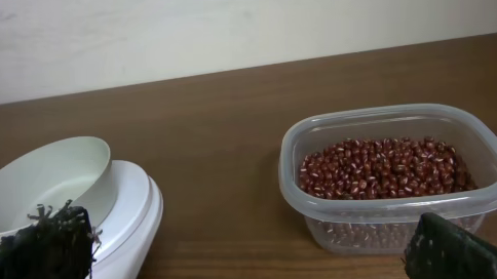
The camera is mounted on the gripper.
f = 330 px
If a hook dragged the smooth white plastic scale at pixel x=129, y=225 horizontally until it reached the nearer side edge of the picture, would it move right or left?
Left
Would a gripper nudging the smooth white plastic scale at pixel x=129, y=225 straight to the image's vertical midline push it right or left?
Right
